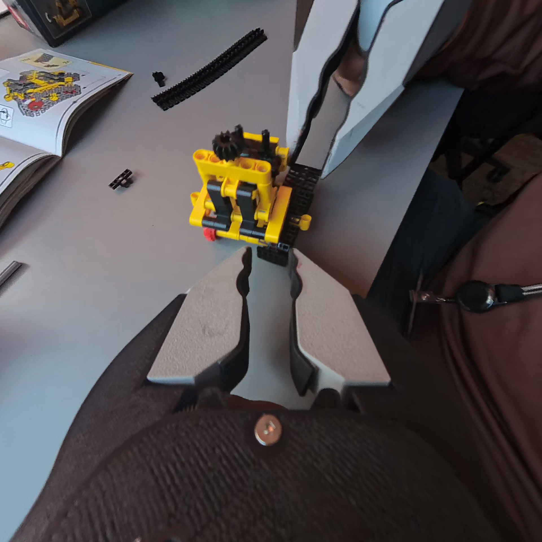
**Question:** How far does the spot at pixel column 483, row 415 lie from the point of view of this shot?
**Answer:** Approximately 19.8 centimeters.

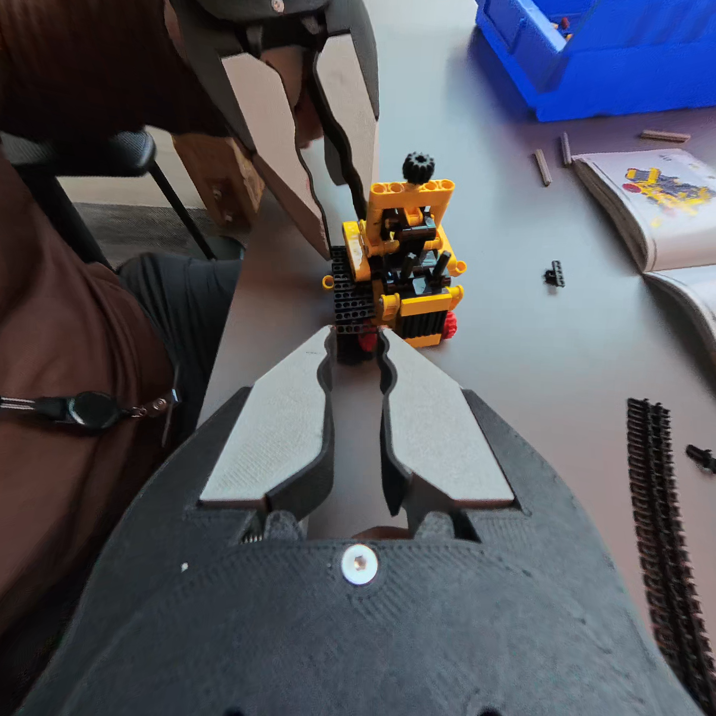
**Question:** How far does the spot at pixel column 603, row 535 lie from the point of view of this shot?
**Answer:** Approximately 14.4 centimeters.

